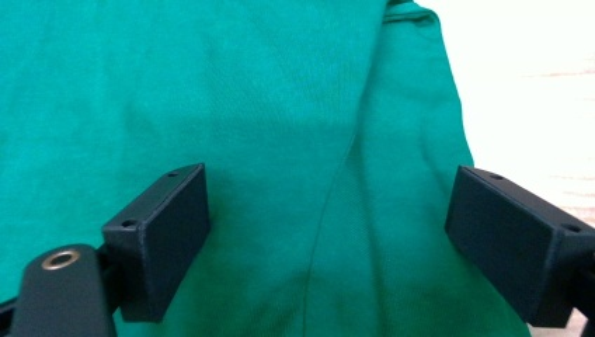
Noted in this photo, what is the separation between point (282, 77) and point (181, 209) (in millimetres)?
62

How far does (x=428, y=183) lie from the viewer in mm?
99

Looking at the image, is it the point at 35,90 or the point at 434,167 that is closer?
the point at 434,167

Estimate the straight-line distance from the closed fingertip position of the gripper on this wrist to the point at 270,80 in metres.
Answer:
0.04

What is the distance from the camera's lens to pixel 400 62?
0.434ft

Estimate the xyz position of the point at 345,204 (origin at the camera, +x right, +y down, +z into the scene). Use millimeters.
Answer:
(16, 12, 99)

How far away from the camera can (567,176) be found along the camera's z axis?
109 millimetres

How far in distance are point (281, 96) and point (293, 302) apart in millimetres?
69

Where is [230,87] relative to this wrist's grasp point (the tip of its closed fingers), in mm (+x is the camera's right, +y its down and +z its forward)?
(-34, -37, 2)

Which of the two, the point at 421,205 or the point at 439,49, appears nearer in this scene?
the point at 421,205

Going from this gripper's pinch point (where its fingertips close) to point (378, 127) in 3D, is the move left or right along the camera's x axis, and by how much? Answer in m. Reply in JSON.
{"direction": "right", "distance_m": 0.020}

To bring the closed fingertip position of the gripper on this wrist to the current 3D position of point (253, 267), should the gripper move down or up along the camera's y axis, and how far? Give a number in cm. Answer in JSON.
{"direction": "down", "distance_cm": 2.4}

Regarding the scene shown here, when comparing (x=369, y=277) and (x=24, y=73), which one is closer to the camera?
(x=369, y=277)

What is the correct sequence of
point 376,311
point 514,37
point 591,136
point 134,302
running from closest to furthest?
point 134,302 < point 376,311 < point 591,136 < point 514,37

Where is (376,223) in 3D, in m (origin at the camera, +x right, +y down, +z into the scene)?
(0.025, 0.018, 0.096)

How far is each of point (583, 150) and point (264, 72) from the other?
123 mm

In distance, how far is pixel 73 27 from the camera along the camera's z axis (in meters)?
0.14

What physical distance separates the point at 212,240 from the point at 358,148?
0.187ft

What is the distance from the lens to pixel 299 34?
0.404 ft

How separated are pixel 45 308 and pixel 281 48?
4.17 inches

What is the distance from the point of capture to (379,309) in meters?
0.09

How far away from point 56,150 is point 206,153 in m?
0.06

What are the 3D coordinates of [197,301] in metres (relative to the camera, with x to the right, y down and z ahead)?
(-0.030, 0.040, 0.092)

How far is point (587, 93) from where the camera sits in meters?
0.12

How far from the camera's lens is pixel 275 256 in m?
0.10

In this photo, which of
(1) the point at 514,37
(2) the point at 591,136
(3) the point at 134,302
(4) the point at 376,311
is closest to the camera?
(3) the point at 134,302

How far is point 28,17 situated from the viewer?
146 millimetres
